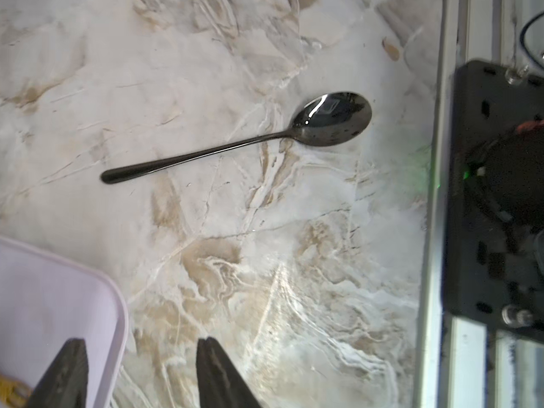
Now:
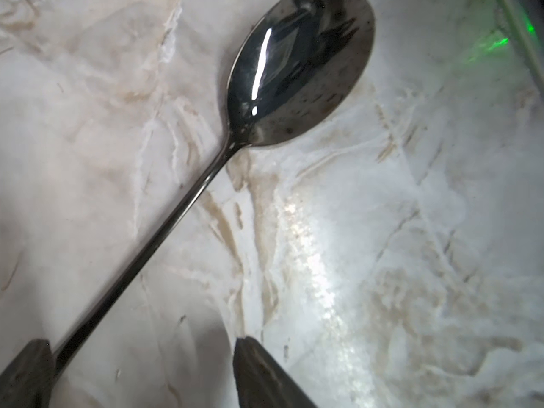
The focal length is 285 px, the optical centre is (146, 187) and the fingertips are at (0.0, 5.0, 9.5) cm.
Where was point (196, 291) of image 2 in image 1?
[239, 177]
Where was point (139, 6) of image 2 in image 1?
[282, 60]
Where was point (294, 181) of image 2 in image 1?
[305, 164]
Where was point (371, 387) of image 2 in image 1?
[288, 258]
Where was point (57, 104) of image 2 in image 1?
[226, 73]
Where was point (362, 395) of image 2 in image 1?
[283, 259]
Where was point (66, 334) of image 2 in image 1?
[175, 155]
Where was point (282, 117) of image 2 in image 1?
[314, 133]
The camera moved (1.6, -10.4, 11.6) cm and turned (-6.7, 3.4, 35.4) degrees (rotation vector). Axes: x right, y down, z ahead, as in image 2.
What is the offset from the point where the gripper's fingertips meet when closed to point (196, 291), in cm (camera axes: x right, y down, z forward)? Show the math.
In image 1: (239, 177)
Lens distortion: small
Without the rotation = (239, 177) rotated by (6.7, -3.4, -35.4) degrees = (190, 98)
Parallax in y = 98 - 291 = -193 px
Pixels from centre = 98 - 187 = -89 px
Depth = (focal length · move down - pixels from centre · move ahead) / parallax = (285 · (-10.4) - (-89) · 11.6) / (-193) = (-2964 - (-1032.4)) / (-193) = -1931.6 / (-193) = 10.0 cm
Right of the camera ≈ 1.8 cm
Down from the camera ≈ 3.4 cm
Offset = (right, down, depth) - fingertips = (1.8, 3.4, 10.0) - (0.0, 5.0, 9.5) = (1.8, -1.6, 0.5) cm
Would the fingertips close on that exact spot? maybe
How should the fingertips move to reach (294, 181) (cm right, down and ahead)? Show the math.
In image 1: (305, 164)
Lens distortion: small
Without the rotation = (305, 164) rotated by (6.7, -3.4, -35.4) degrees = (237, 49)
Parallax in y = 49 - 181 = -132 px
Pixels from centre = 49 - 187 = -138 px
Depth = (focal length · move down - pixels from centre · move ahead) / parallax = (285 · (-10.4) - (-138) · 11.6) / (-132) = (-2964 - (-1600.8)) / (-132) = -1363.2 / (-132) = 10.3 cm
Right of the camera = (x - centre x) · depth / focal length = (294 - 146) · 10.3 / 285 = 5.3 cm
Down from the camera = (y - centre y) · depth / focal length = (181 - 187) · 10.3 / 285 = -0.2 cm
Offset = (right, down, depth) - fingertips = (5.3, -0.2, 10.3) - (0.0, 5.0, 9.5) = (5.3, -5.2, 0.8) cm
Would the fingertips close on that exact spot? no
